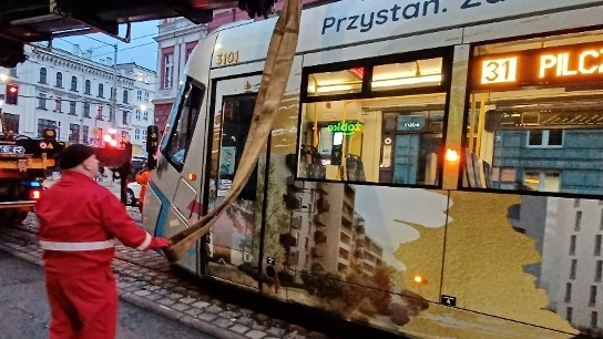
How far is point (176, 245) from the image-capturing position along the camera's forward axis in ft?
10.3

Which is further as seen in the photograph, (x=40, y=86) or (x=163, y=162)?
(x=40, y=86)

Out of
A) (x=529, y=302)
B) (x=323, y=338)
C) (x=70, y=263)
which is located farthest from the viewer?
(x=323, y=338)

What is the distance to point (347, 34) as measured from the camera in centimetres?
373

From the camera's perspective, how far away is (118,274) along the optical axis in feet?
18.3

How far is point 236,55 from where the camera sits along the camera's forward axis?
14.7 feet

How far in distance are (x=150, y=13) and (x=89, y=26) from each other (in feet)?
3.26

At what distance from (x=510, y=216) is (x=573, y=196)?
382 millimetres

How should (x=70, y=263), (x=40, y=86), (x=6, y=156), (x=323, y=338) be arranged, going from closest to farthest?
(x=70, y=263) → (x=323, y=338) → (x=6, y=156) → (x=40, y=86)

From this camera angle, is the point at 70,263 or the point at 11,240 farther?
the point at 11,240

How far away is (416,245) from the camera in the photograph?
3321 millimetres

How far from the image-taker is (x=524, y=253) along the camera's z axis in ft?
9.70

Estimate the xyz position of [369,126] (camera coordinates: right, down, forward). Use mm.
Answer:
(575, -367, 3670)

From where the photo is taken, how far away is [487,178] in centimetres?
314

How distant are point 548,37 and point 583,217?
1210 millimetres

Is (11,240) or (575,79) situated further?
(11,240)

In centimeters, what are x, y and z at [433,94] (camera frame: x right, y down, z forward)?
(101, -58, 332)

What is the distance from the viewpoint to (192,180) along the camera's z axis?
188 inches

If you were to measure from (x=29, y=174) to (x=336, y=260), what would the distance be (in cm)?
639

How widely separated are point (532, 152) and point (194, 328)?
3.28 m

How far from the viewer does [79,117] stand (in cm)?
4876

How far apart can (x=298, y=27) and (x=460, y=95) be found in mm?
1522

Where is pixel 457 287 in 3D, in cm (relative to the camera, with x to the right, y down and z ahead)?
(113, 87, 317)
